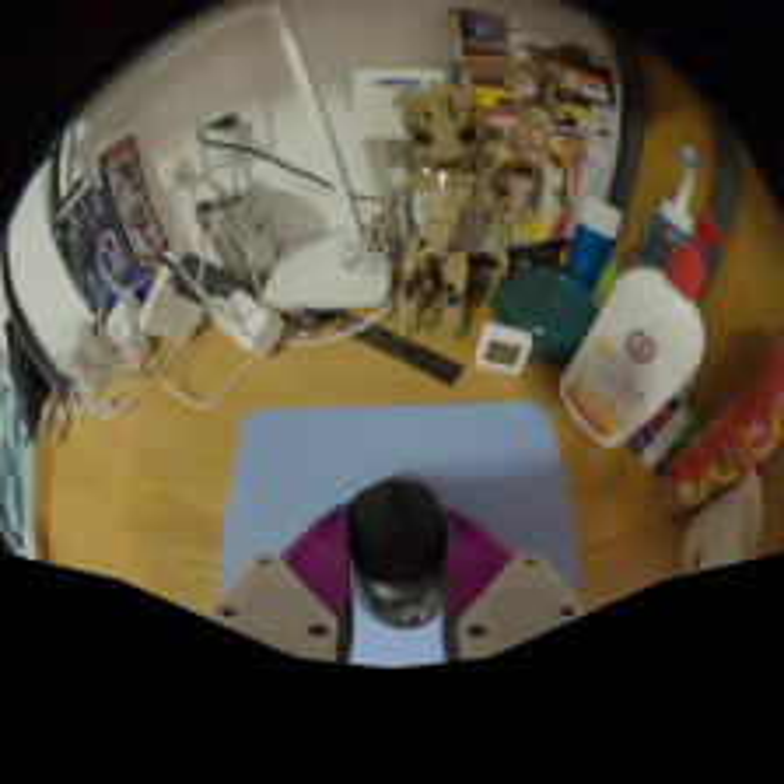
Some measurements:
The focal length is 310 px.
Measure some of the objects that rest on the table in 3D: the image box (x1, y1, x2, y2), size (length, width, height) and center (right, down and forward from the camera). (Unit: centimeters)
1. small white digital clock: [476, 322, 532, 374], [4.7, 1.5, 4.3], [9.5, -3.6, 25.1] cm

